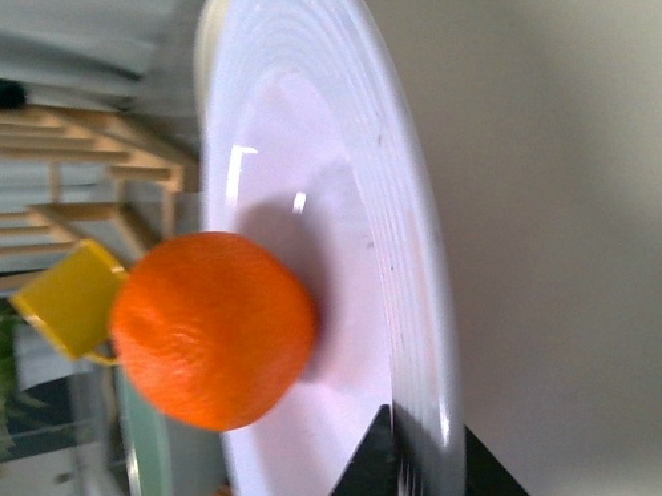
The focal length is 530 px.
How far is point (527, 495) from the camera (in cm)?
7.4
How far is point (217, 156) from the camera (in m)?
0.221
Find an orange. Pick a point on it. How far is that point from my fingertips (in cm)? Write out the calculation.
Where the fingertips would meet: at (400, 418), depth ~ 10.0 cm
Orange: at (214, 322), depth ~ 15.5 cm
Forward = object depth - fingertip depth = 15.5 - 10.0 = 5.5 cm
Right of the fingertips ~ -5.0 cm
Down from the fingertips ~ -1.6 cm
Distance = sqrt(forward**2 + right**2 + down**2) = sqrt(5.5**2 + (-5.0)**2 + (-1.6)**2) = 7.6 cm
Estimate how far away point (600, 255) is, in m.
0.108
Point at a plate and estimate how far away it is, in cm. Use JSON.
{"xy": [314, 172], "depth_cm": 17.8}
